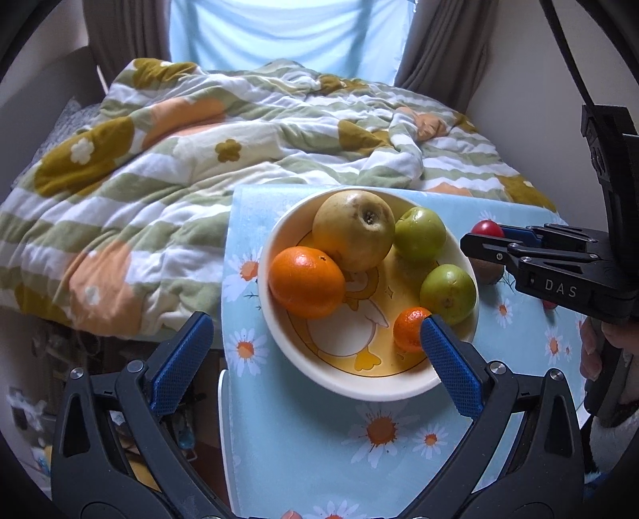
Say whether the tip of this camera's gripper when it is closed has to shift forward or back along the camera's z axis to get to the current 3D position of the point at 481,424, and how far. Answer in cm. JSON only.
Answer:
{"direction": "back", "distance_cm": 9.0}

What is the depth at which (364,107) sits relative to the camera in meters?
0.812

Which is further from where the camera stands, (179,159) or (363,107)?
(363,107)

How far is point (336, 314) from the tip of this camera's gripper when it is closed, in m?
0.075

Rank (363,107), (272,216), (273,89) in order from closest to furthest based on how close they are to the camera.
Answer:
(272,216), (273,89), (363,107)

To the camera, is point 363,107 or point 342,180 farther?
point 363,107

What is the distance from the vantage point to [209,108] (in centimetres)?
58.5

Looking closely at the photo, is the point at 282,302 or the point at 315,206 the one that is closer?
the point at 282,302

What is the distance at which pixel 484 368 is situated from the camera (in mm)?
62

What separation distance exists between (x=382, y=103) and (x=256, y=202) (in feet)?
2.683

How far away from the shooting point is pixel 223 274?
21.0 centimetres

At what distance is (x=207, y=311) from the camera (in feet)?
1.154

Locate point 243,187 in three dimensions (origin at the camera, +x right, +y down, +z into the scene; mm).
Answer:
(-88, -67, 277)

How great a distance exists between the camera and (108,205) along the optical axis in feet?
1.337

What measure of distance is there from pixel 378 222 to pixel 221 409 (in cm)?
17.6

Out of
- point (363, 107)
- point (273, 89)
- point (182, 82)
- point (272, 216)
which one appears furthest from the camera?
point (363, 107)

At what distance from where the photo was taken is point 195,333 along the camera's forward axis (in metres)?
0.090

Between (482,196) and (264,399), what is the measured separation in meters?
0.699

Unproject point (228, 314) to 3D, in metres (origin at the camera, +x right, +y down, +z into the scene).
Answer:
(-0.075, 0.059, 0.191)

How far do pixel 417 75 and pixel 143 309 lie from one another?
153.5cm

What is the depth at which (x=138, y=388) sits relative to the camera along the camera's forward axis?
5.2 cm

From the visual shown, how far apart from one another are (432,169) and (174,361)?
779mm

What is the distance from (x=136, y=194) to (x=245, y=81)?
0.473 metres

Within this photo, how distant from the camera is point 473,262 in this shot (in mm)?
236

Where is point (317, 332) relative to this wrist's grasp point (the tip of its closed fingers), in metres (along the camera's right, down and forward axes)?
(0.000, 0.036, 0.058)

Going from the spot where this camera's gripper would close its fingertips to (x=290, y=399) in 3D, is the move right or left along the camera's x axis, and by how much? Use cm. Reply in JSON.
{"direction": "left", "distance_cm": 2.0}

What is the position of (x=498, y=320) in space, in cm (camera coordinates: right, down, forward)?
(20.9, 8.9, 21.8)
